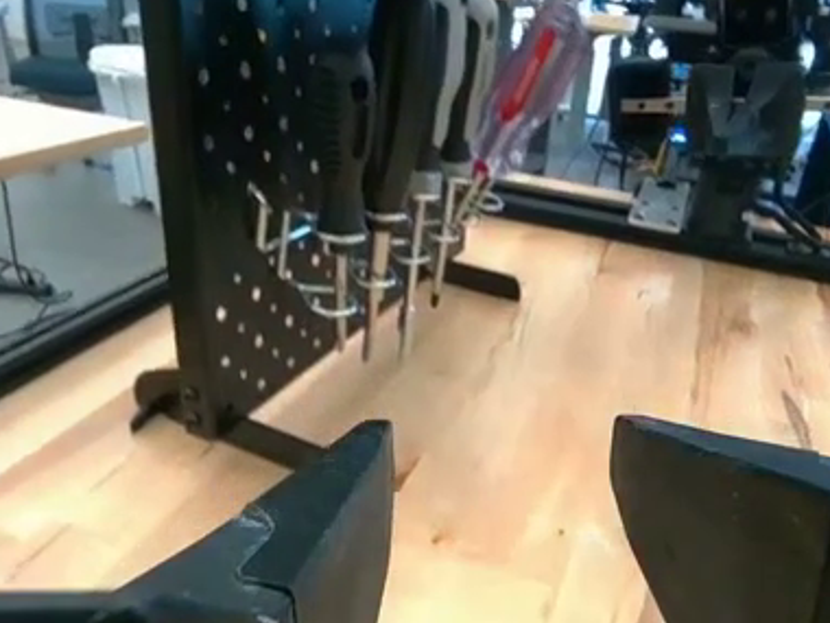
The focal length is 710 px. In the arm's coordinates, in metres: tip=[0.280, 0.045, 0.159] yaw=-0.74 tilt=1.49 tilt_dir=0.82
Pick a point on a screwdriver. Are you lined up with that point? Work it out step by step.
Screwdriver: at (402, 16)
Going straight down, the gripper lands: below the image
Gap right in the image ~ -0.031 m
Gap up in the image ~ 0.229 m
Image right, in the arm's axes = (cos(yaw), sin(yaw)) = (cos(-0.74), sin(-0.74)) = (0.738, -0.674)
Image up, in the arm's axes = (-sin(yaw), cos(yaw)) = (0.674, 0.738)
Move = gap right * image right + gap up * image up = -0.031 * (0.738, -0.674) + 0.229 * (0.674, 0.738) = (0.131, 0.190) m
New position = tip + move = (0.280, 0.045) + (0.131, 0.190) = (0.411, 0.235) m
Length of the move = sqrt(0.131**2 + 0.190**2) = 0.231 m
Lined up (within 0.02 m)? 0.231 >= 0.02, so no
